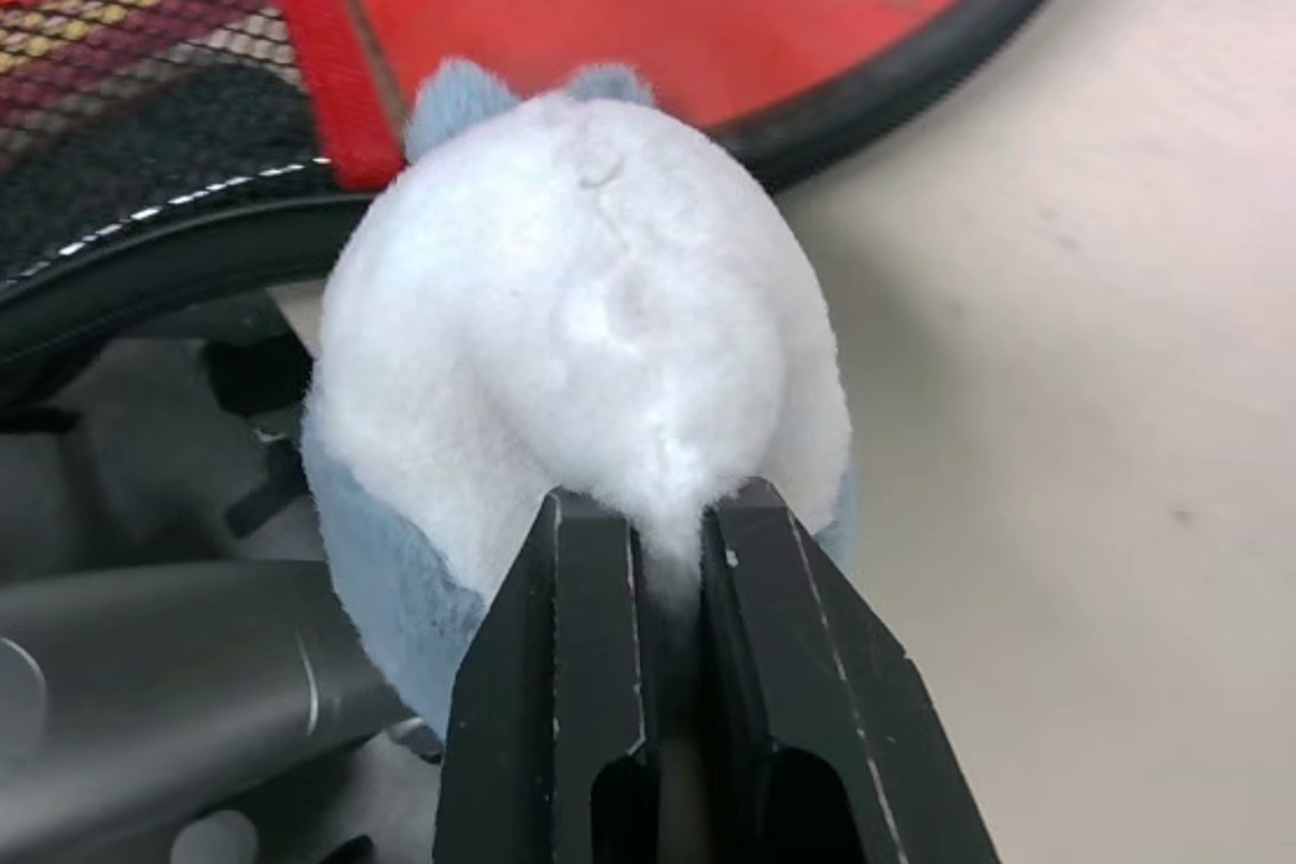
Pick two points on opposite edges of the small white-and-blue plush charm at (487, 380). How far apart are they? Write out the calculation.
Actual size ≈ 6.2 cm
Edge pixels: (303, 460), (796, 247)
Apparent size = √((796 - 303)² + (460 - 247)²) = 537 px
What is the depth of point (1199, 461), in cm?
16.7
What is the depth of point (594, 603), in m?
0.071
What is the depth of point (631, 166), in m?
0.096
